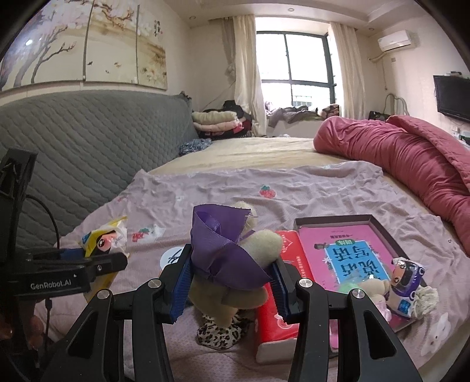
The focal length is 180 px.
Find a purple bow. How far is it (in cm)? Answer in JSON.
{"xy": [217, 257], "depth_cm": 9.0}
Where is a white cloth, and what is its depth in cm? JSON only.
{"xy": [350, 88], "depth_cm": 211.6}
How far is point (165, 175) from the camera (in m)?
0.880
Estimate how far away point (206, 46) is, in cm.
221.1
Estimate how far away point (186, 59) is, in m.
2.127
